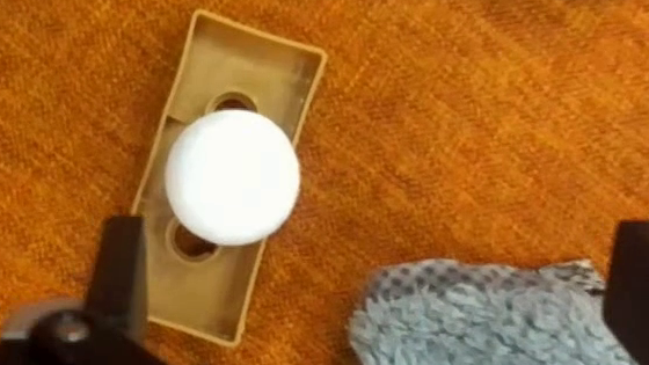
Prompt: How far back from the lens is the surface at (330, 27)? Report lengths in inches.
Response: 10.4 inches

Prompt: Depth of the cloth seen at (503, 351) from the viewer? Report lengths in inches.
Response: 9.1 inches

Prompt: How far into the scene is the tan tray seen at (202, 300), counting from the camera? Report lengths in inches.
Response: 9.8 inches

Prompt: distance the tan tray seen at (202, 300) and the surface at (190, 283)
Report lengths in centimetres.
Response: 0.6 centimetres

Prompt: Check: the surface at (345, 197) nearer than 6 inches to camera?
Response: No

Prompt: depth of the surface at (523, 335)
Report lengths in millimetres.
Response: 229 millimetres

